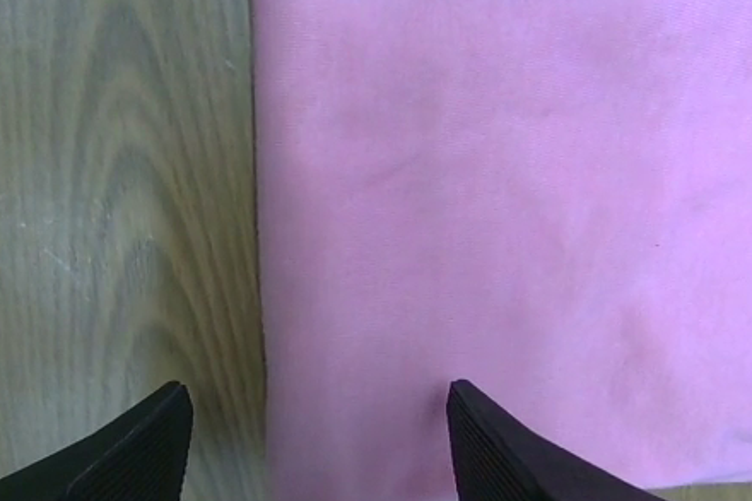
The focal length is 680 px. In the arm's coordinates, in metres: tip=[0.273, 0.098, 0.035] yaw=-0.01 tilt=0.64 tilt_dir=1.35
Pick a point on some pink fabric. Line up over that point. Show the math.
Pink fabric: at (569, 129)
Spot straight below the gripper: (310, 377)
Offset right in the image ≈ 0.062 m
Offset up in the image ≈ 0.057 m
Image right, in the arm's axes = (cos(yaw), sin(yaw)) = (cos(-0.01), sin(-0.01)) = (1.000, -0.010)
Image up, in the arm's axes = (-sin(yaw), cos(yaw)) = (0.010, 1.000)
Move = offset right × image right + offset up × image up = 0.062 × (1.000, -0.010) + 0.057 × (0.010, 1.000) = (0.063, 0.056) m
Goal = tip + move = (0.273, 0.098) + (0.063, 0.056) = (0.336, 0.154) m
Distance to move = √(0.063² + 0.056²) = 0.084 m
Lined up before the move (within 0.02 m)? 0.084 ≥ 0.02, so no
